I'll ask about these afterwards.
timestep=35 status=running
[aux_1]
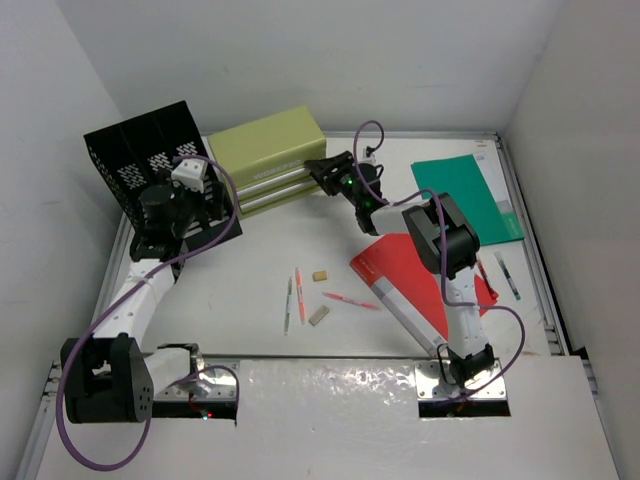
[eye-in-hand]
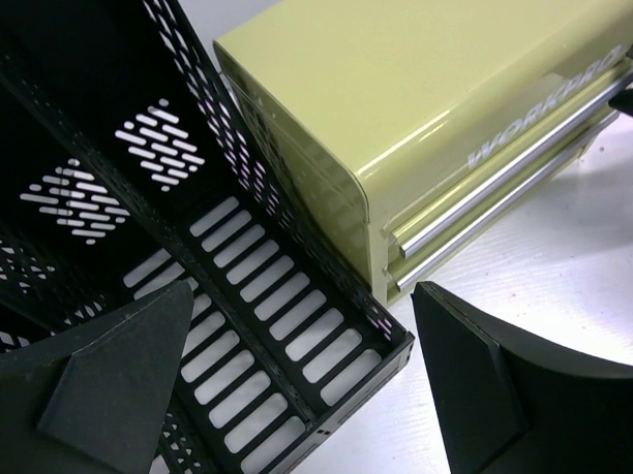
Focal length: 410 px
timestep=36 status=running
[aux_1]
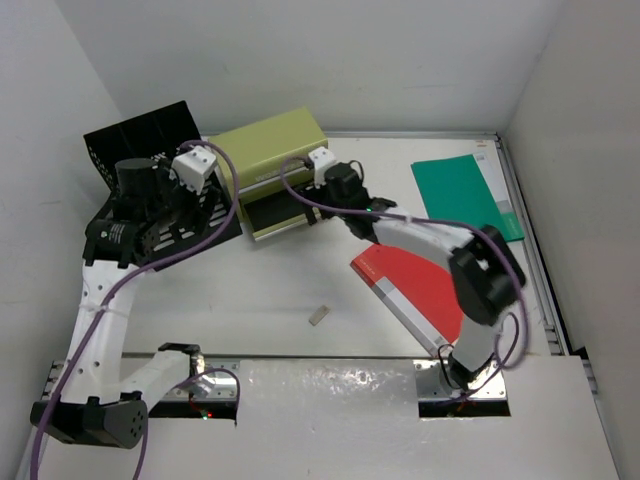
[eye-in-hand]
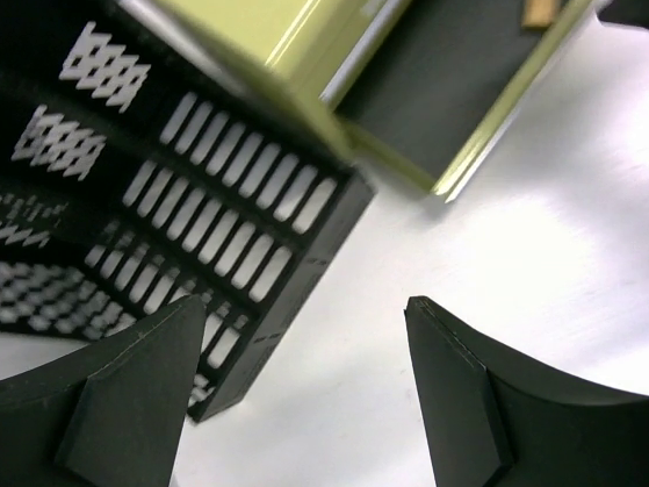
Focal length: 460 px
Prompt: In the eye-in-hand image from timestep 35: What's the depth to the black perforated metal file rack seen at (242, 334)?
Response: The distance from the camera to the black perforated metal file rack seen at (242, 334) is 34.4cm.

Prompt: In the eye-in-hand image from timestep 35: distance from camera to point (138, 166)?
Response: The camera is separated from point (138, 166) by 34.3cm.

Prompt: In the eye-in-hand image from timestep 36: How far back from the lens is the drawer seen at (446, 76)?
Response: The z-distance from the camera to the drawer seen at (446, 76) is 43.1cm.

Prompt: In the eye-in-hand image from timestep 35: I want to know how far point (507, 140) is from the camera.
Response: Measured from the camera, point (507, 140) is 24.0cm away.

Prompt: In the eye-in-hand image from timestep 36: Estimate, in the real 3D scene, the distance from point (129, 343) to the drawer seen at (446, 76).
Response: The distance from point (129, 343) to the drawer seen at (446, 76) is 40.8cm.

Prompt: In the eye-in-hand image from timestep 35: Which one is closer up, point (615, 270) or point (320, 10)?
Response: From the camera's viewpoint, the closer of point (615, 270) and point (320, 10) is point (320, 10).

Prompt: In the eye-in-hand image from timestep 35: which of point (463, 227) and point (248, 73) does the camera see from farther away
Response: Of point (463, 227) and point (248, 73), the one with the larger depth is point (463, 227).

